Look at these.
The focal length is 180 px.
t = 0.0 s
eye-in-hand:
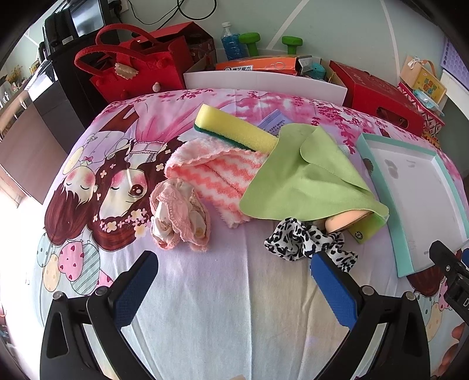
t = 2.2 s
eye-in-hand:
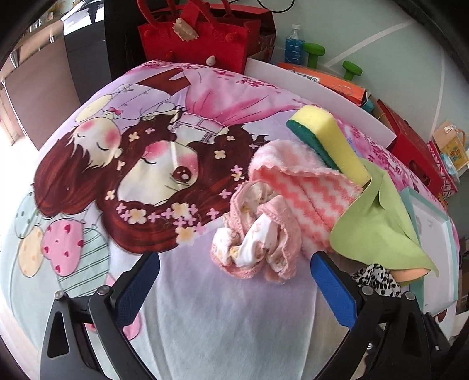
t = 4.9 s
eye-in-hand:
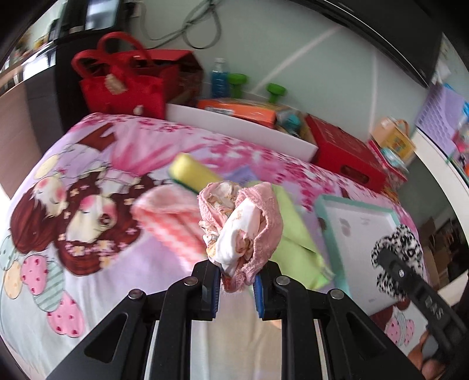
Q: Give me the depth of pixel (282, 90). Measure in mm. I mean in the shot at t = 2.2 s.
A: 311
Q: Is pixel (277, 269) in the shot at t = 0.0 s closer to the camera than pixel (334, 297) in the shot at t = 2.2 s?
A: Nope
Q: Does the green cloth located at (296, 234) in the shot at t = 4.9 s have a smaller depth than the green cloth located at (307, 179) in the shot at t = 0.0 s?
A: Nope
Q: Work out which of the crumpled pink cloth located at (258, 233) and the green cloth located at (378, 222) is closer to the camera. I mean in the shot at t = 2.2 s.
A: crumpled pink cloth
